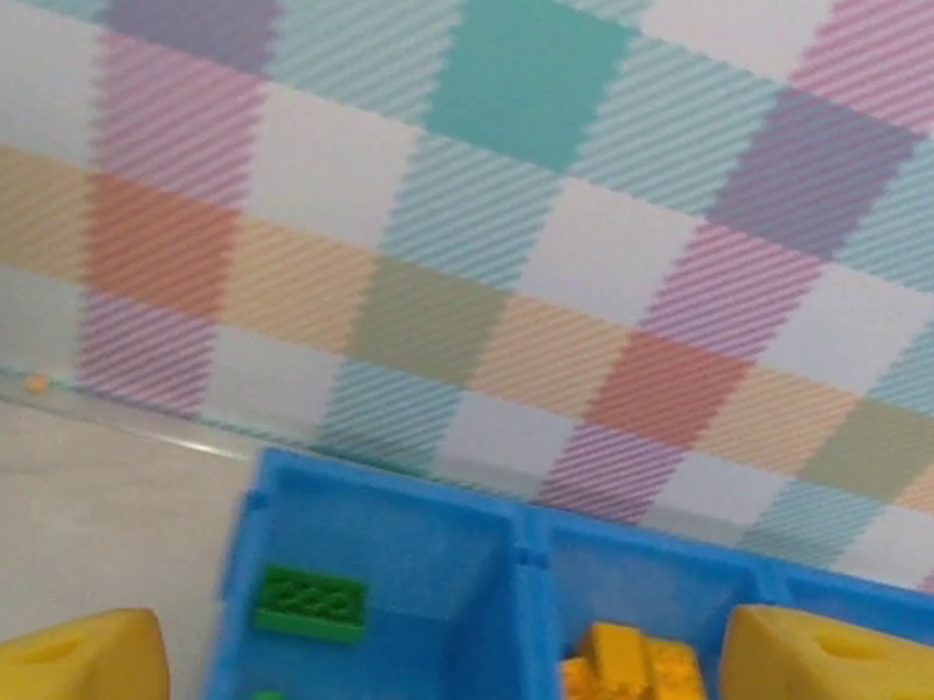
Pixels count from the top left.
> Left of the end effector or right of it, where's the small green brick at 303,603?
Left!
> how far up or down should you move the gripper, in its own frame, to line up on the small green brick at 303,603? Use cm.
Go 27.2 cm down.
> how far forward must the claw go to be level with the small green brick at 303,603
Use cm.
About 29.4 cm, forward only.
